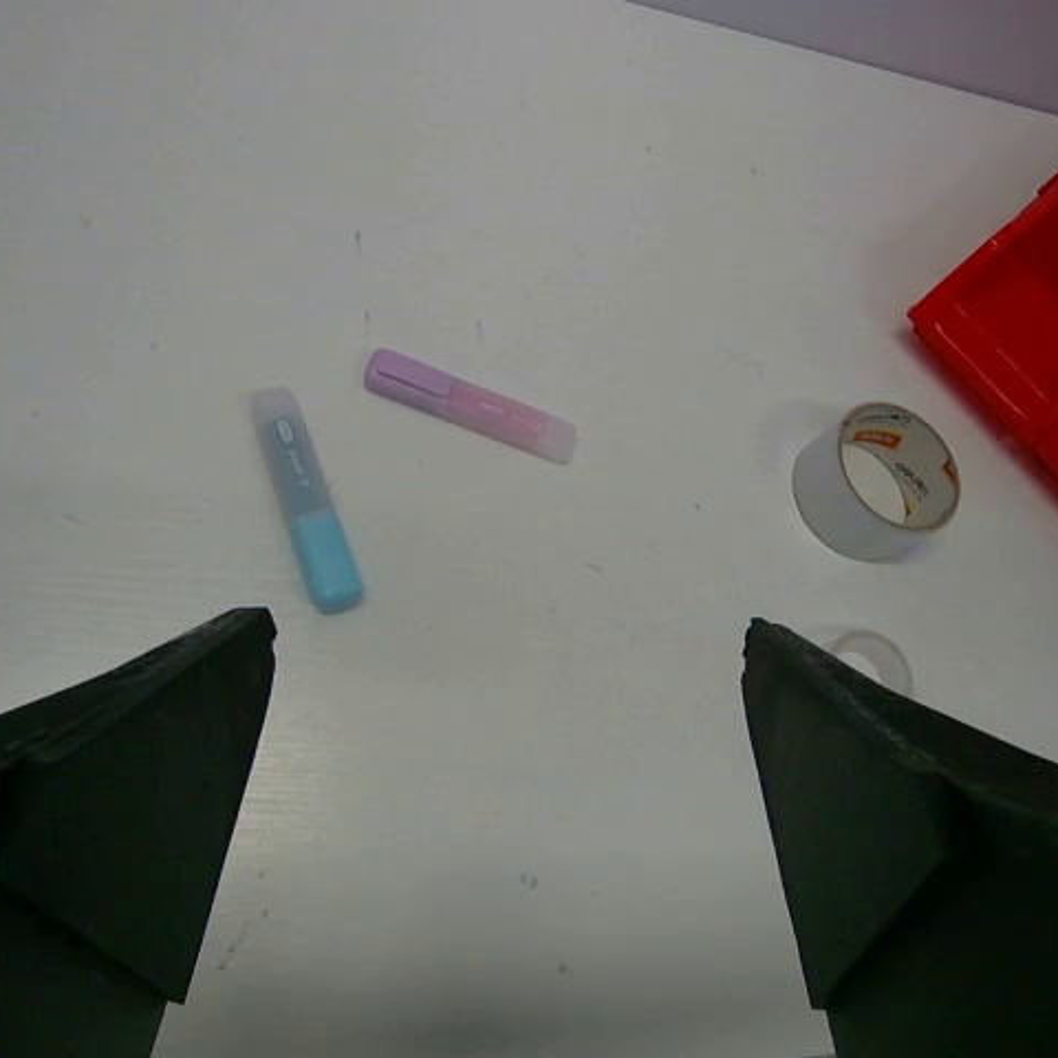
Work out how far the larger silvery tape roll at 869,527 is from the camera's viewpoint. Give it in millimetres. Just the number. 483
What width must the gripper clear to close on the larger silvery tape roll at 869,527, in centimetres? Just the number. 9.8
